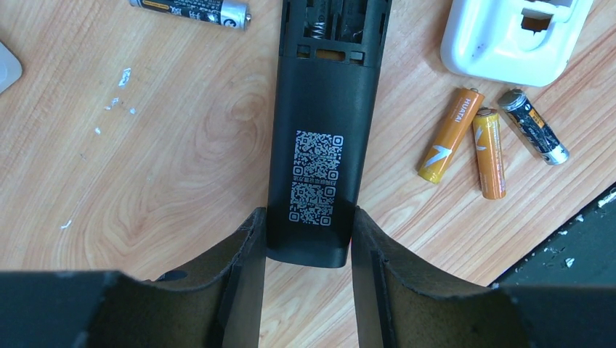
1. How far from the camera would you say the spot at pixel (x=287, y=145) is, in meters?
0.126 meters
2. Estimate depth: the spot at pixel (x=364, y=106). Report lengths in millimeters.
121 millimeters
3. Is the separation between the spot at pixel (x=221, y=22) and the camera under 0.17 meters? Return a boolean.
true
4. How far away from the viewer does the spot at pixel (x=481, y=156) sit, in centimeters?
14.3 centimeters
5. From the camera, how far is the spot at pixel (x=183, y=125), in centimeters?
13.6 centimeters
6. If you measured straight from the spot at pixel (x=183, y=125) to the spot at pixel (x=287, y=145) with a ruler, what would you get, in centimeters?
4.8 centimeters
